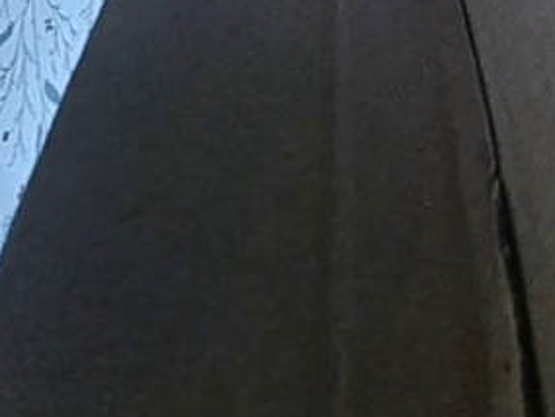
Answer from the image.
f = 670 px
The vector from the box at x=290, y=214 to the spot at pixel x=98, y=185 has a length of 0.020 m.
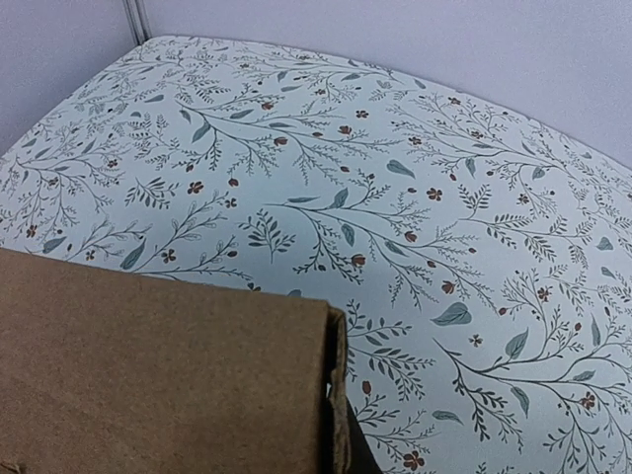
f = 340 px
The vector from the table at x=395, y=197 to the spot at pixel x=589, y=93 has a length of 0.348 m.
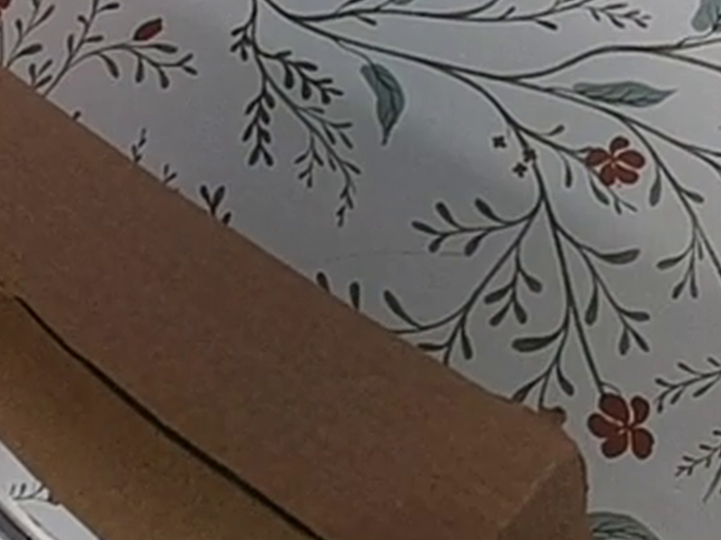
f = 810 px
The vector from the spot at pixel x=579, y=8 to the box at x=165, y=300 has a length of 0.177 m.
